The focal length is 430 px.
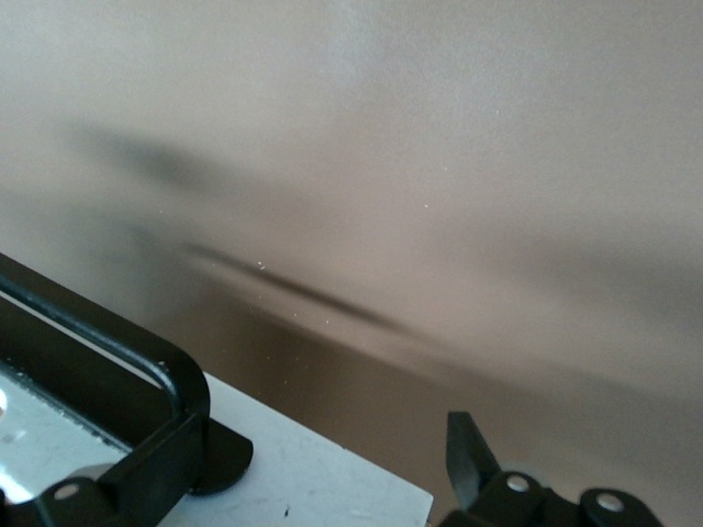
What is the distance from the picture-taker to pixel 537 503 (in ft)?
0.319

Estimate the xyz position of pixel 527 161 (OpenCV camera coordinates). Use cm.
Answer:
(8.9, -5.3, 21.7)

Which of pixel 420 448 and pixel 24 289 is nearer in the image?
pixel 24 289

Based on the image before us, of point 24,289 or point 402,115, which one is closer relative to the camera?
point 24,289

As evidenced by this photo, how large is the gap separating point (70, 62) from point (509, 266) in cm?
36.0

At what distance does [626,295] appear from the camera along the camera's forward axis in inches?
8.38

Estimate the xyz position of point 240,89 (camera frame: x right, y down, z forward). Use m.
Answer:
(-0.074, -0.115, 0.276)

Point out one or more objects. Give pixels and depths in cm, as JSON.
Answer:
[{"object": "handle", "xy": [110, 340], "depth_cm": 14.1}]

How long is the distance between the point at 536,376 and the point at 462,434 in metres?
0.134

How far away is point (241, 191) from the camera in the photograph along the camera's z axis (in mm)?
295

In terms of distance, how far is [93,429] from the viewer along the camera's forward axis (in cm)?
14.5

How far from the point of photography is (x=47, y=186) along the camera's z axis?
14.92 inches

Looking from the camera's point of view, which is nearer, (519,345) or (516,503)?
(516,503)

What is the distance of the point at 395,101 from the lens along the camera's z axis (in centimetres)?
23.7

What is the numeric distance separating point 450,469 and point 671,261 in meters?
0.152

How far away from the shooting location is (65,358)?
163 millimetres

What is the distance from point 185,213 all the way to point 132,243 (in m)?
0.068

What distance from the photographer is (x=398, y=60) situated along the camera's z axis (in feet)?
0.757
